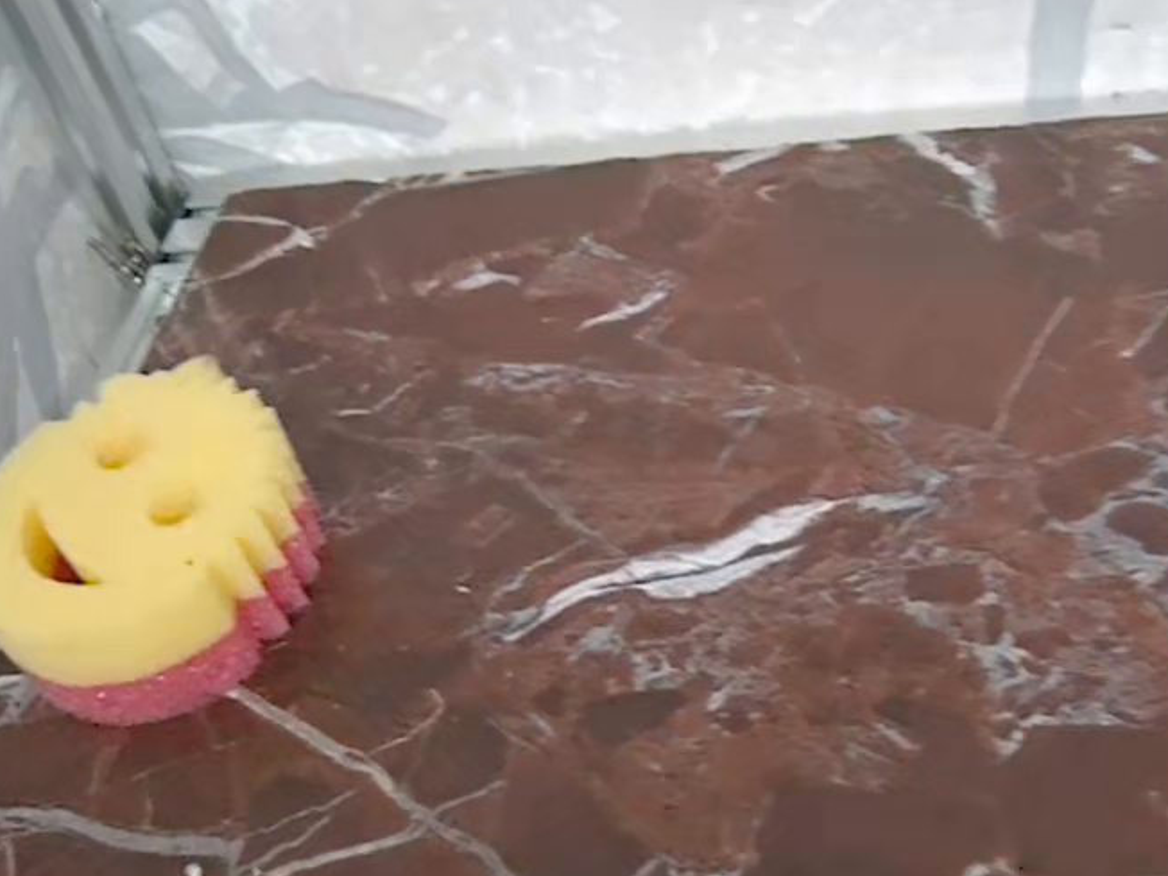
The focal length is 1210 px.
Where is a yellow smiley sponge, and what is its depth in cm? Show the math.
Position in the image: (142, 547)
Endpoints: (23, 673), (277, 419)
Size in the image = √((277 - 23)² + (673 - 419)²) = 359 px
Real size ≈ 9.8 cm
Depth = focal length × real size / size in the image = 1210 × 9.8 / 359 = 33.0 cm
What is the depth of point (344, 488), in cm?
39.2
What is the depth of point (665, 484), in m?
0.36
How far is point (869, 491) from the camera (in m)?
0.34
